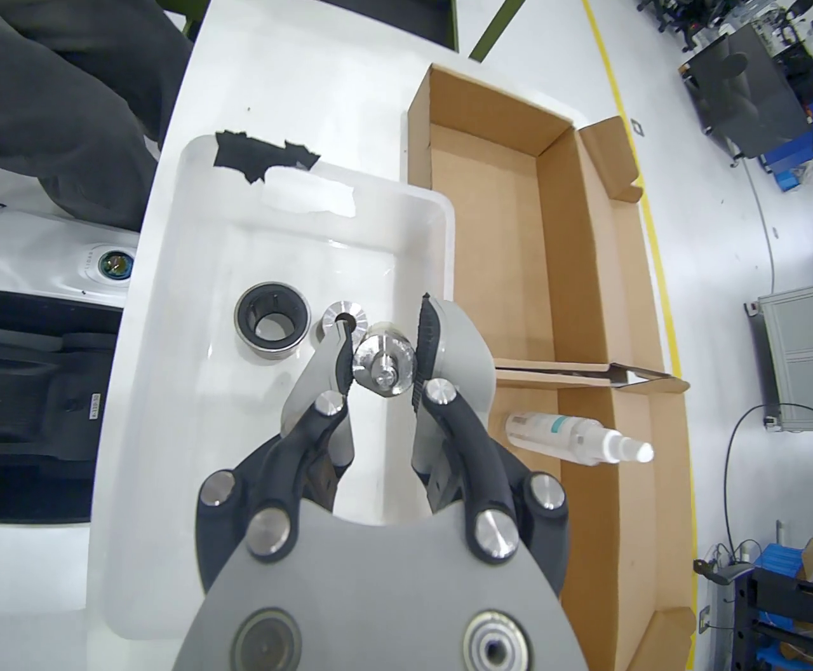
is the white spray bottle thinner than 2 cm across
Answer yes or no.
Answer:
no
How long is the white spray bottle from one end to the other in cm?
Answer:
14 cm
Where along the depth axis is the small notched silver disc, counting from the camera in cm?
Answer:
25 cm
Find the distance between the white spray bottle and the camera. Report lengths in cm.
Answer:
25 cm
